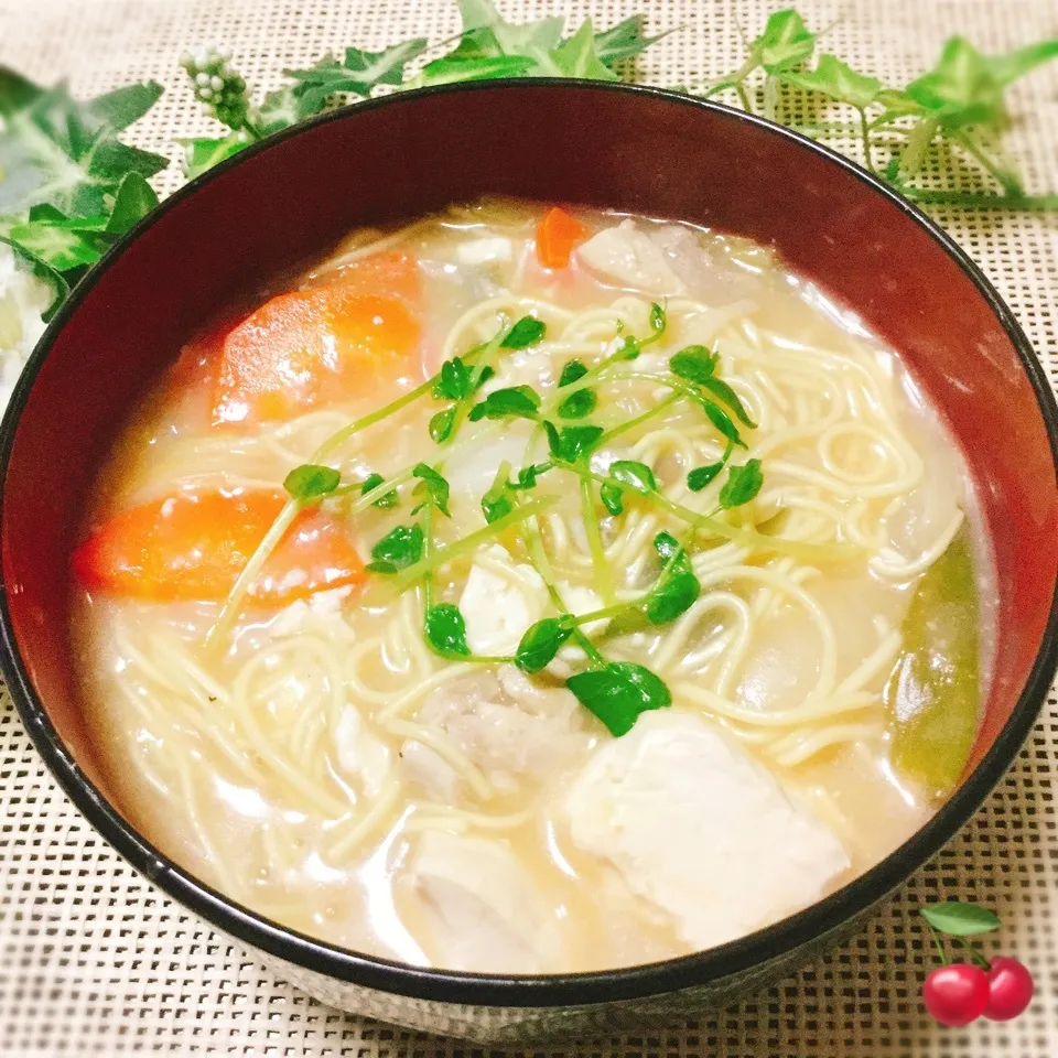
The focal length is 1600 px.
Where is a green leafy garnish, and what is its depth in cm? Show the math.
Position in the image: (619, 693)
Opposite edges: (565, 684), (671, 697)
Span in pixels = √((671 − 565)² + (697 − 684)²) = 107 px
Real span ≈ 1.5 cm
Distance from the camera = focal length × real span ÷ span in pixels = 1600 × 1.5 ÷ 107 = 22.4 cm
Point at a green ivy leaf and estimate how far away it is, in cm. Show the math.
Position in the image: (358, 69)
Opposite edges: (298, 84), (425, 49)
Span in pixels = √((425 − 298)² + (84 − 49)²) = 132 px
Real span ≈ 2.5 cm
Distance from the camera = focal length × real span ÷ span in pixels = 1600 × 2.5 ÷ 132 = 30.3 cm
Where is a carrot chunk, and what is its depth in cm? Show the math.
Position in the image: (215, 549)
Opposite edges: (74, 551), (356, 551)
Span in pixels = 356 − 74 = 282 px
Real span ≈ 4.4 cm
Distance from the camera = focal length × real span ÷ span in pixels = 1600 × 4.4 ÷ 282 = 25.0 cm
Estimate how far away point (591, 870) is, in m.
0.224
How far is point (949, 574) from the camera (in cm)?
24.6
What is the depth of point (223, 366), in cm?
26.7
